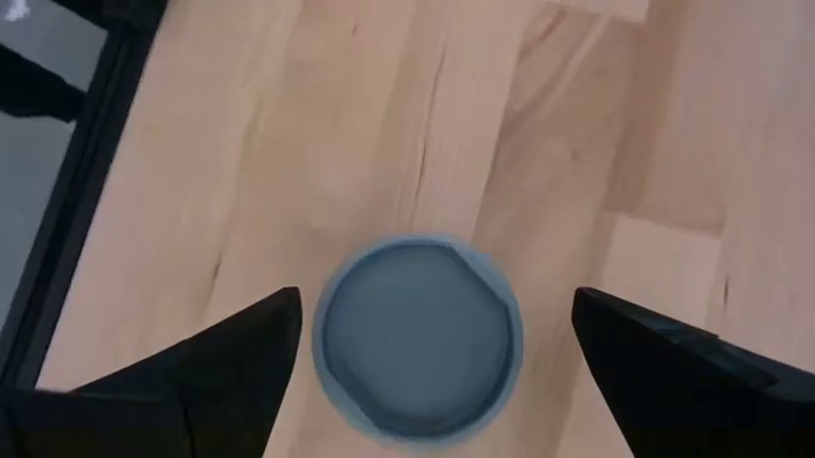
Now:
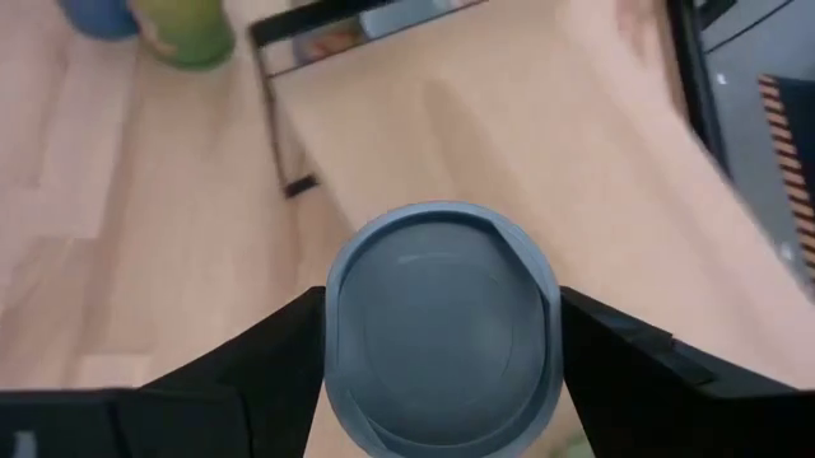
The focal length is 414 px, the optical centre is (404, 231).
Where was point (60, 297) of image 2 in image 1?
[585, 109]
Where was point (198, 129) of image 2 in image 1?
out of view
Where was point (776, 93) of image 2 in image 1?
out of view
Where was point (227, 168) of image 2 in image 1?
out of view
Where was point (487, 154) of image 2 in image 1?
out of view
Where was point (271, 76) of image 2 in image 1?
out of view
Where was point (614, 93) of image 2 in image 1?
out of view
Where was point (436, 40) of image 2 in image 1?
out of view
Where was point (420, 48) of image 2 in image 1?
out of view
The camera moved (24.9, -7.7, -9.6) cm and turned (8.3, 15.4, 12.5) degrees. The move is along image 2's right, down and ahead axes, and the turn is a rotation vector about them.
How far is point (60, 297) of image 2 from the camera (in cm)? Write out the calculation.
Same point in image 1: (585, 109)
Lens distortion: small
With the camera's turn undone = (585, 109) rotated by (-8.3, -15.4, -12.5) degrees = (440, 157)
Parallax in x = 440 - 60 = 380 px
Pixels from centre = 440 - 404 = 36 px
Depth = (focal length * move right - pixels from centre * move ahead) / parallax = (414 * 24.9 - 36 * (-9.6)) / 380 = (10308.6 - (-345.6)) / 380 = 10654.2 / 380 = 28.0 cm
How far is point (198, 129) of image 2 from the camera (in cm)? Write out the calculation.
Same point in image 1: out of view, so can't triangulate
Depth by eye ~ 32.5 cm
